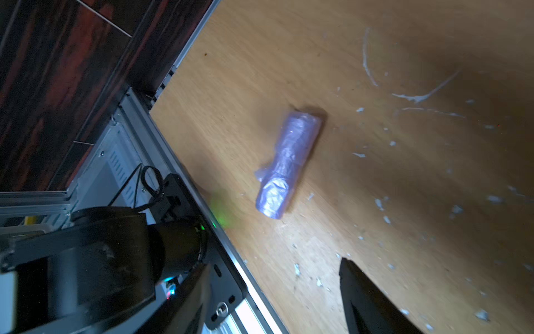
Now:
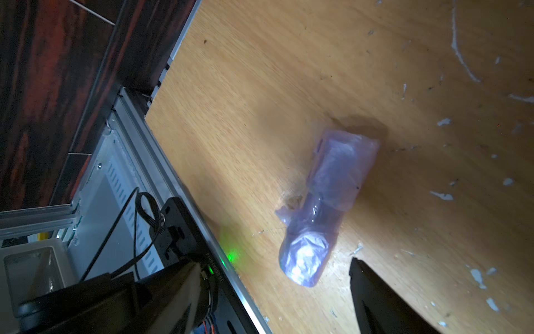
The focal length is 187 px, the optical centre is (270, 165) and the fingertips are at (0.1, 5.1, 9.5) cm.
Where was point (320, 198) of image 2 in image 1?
[283, 156]
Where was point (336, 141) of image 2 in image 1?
[293, 117]
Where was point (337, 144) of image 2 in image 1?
[294, 119]
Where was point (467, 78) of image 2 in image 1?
[371, 84]
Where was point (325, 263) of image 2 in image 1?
[286, 201]
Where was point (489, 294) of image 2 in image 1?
[385, 213]
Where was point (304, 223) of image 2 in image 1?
[272, 173]
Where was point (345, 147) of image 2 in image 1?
[298, 121]
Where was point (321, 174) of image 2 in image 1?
[283, 140]
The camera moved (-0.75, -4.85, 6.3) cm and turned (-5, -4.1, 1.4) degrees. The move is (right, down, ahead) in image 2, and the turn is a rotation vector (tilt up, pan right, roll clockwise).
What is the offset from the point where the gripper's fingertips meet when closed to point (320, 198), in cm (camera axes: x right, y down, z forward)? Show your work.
Same point in image 1: (283, 156)
Lens distortion: small
With the camera's turn undone = (283, 156) rotated by (5, 4.1, -1.4) degrees = (296, 139)
Disparity in y = 139 - 198 = -59 px
Pixels from centre = 139 - 165 = -26 px
Depth = (focal length · move down - pixels from centre · move ahead) / disparity = (187 · (-4.85) - (-26) · 6.3) / (-59) = (-906.95 - (-163.8)) / (-59) = -743.15 / (-59) = 12.6 cm
Right of the camera = (x - centre x) · depth / focal length = (320 - 270) · 12.6 / 187 = 3.4 cm
Down from the camera = (y - centre y) · depth / focal length = (198 - 165) · 12.6 / 187 = 2.2 cm
From the fingertips = (right, down, depth) - fingertips = (3.4, 2.2, 12.6) - (0.1, 5.1, 9.5) = (3.3, -2.9, 3.1) cm
Would closing now pinch that exact spot? no
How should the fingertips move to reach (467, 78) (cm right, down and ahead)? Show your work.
Same point in image 1: (371, 84)
Lens distortion: small
With the camera's turn undone = (371, 84) rotated by (5, 4.1, -1.4) degrees = (392, 57)
Disparity in x = 392 - 467 = -75 px
Pixels from centre = 392 - 270 = 122 px
Depth = (focal length · move right - pixels from centre · move ahead) / disparity = (187 · (-0.75) - 122 · 6.3) / (-75) = (-140.25 - 768.6) / (-75) = -908.85 / (-75) = 12.1 cm
Right of the camera ≈ 12.8 cm
Down from the camera ≈ -5.3 cm
From the fingertips = (right, down, depth) - fingertips = (12.8, -5.3, 12.1) - (0.1, 5.1, 9.5) = (12.7, -10.4, 2.6) cm
Would closing now pinch that exact spot? no
